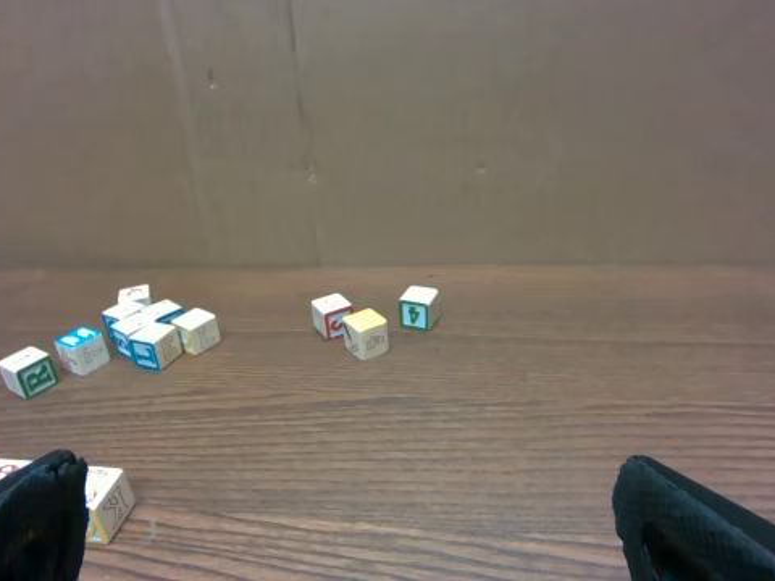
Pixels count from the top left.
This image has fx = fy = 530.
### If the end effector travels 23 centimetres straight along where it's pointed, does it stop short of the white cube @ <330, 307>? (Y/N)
Y

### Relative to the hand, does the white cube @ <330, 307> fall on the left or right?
For the white cube @ <330, 307>, it's left.

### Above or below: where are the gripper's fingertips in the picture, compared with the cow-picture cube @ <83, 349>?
In the picture, the gripper's fingertips are below the cow-picture cube @ <83, 349>.

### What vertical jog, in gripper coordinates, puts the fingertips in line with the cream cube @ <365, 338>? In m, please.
In gripper coordinates, the vertical correction needed to align with the cream cube @ <365, 338> is 0.15 metres down.

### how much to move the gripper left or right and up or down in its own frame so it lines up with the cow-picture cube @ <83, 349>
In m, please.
Shift 0.25 metres to the left and 0.17 metres down.

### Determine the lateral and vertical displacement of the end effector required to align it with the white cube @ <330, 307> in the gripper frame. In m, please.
The alignment correction needed for the white cube @ <330, 307> in the gripper's own frame is 0.03 metres to the left and 0.15 metres down.

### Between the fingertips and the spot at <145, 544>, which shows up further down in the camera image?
In the camera image, the spot at <145, 544> appears further down.

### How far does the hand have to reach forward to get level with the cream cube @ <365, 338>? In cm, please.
Estimated 32 centimetres.

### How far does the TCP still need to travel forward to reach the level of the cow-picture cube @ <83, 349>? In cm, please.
Around 33 centimetres forward.

